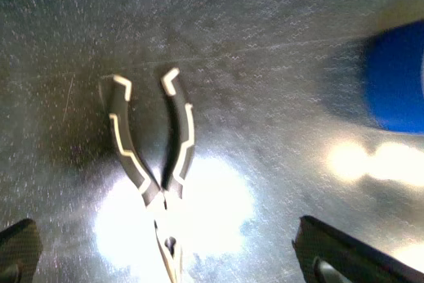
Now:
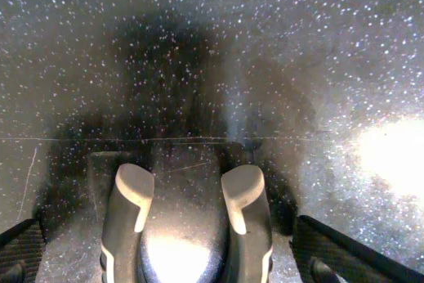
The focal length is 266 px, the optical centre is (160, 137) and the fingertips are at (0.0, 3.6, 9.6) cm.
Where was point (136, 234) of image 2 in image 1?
[125, 104]
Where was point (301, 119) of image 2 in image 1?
[191, 50]
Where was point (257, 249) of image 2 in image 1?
[182, 101]
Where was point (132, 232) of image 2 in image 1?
[124, 103]
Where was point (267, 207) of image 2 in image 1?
[183, 86]
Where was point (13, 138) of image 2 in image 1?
[61, 73]
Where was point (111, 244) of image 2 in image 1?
[115, 109]
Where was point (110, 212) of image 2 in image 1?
[112, 97]
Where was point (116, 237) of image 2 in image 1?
[116, 106]
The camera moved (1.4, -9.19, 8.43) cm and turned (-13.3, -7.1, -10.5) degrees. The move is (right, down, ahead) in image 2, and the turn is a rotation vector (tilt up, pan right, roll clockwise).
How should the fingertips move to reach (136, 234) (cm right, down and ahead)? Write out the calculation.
Same point in image 1: (125, 104)
Lens distortion: small
With the camera's turn undone = (125, 104) rotated by (13.3, 7.1, 10.5) degrees = (170, 36)
Disparity in y = 36 - 234 = -198 px
Pixels from centre = 36 - 137 = -101 px
Depth = (focal length * move down - pixels from centre * move ahead) / disparity = (266 * (-9.19) - (-101) * 8.43) / (-198) = (-2444.54 - (-851.43)) / (-198) = -1593.11 / (-198) = 8.0 cm
Right of the camera = (x - centre x) * depth / focal length = (136 - 160) * 8.0 / 266 = -0.7 cm
Down from the camera = (y - centre y) * depth / focal length = (234 - 137) * 8.0 / 266 = 2.9 cm
From the fingertips = (right, down, depth) - fingertips = (-0.7, 2.9, 8.0) - (0.0, 3.6, 9.6) = (-0.7, -0.7, -1.6) cm
Is that point where the fingertips would close? maybe
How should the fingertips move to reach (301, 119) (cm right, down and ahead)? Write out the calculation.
Same point in image 1: (191, 50)
Lens distortion: small
With the camera's turn undone = (191, 50) rotated by (13.3, 7.1, 10.5) degrees = (254, -17)
Disparity in y = -17 - 119 = -136 px
Pixels from centre = -17 - 137 = -154 px
Depth = (focal length * move down - pixels from centre * move ahead) / disparity = (266 * (-9.19) - (-154) * 8.43) / (-136) = (-2444.54 - (-1298.22)) / (-136) = -1146.32 / (-136) = 8.4 cm
Right of the camera = (x - centre x) * depth / focal length = (301 - 160) * 8.4 / 266 = 4.5 cm
Down from the camera = (y - centre y) * depth / focal length = (119 - 137) * 8.4 / 266 = -0.6 cm
From the fingertips = (right, down, depth) - fingertips = (4.5, -0.6, 8.4) - (0.0, 3.6, 9.6) = (4.5, -4.2, -1.2) cm
Is that point where the fingertips would close? no
